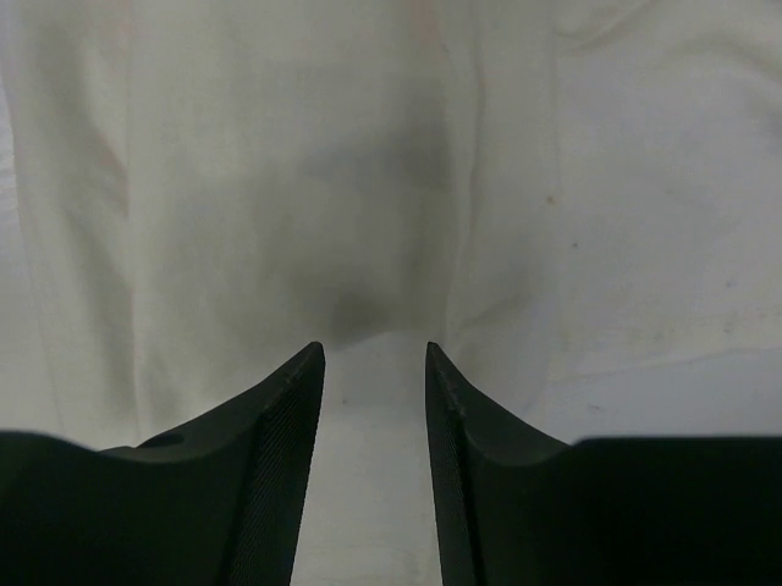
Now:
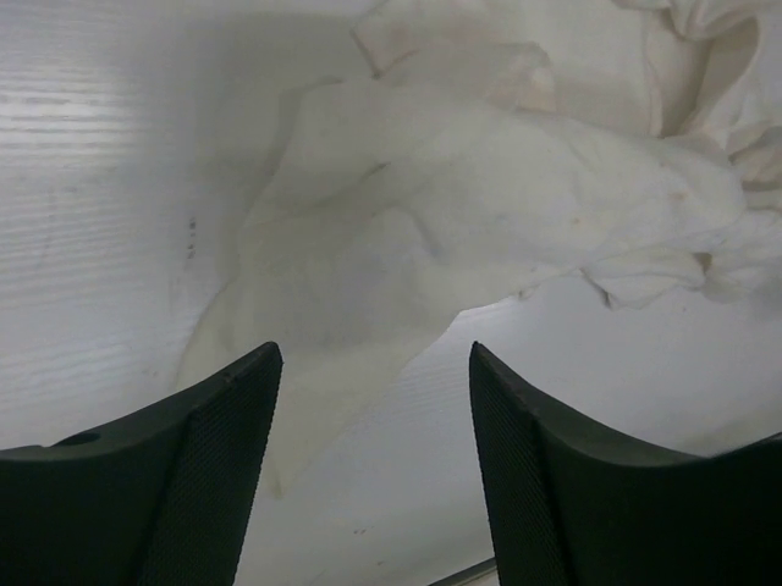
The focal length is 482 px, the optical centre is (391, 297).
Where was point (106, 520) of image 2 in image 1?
on the gripper
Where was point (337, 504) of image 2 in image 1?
hidden
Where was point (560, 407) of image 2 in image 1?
on the gripper
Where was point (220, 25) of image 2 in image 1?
out of view
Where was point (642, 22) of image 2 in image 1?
out of view
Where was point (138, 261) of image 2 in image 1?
out of view
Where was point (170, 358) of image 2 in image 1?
out of view
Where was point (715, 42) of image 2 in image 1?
out of view
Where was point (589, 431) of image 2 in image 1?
on the gripper
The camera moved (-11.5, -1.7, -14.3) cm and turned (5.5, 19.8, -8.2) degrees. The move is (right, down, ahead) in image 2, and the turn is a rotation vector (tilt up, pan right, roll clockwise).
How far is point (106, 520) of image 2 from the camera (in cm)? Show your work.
In image 1: it moves with the camera, so can't triangulate
Depth ≈ 6.1 cm
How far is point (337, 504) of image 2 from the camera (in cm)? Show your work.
In image 1: hidden, so can't triangulate
Depth ≈ 30.6 cm
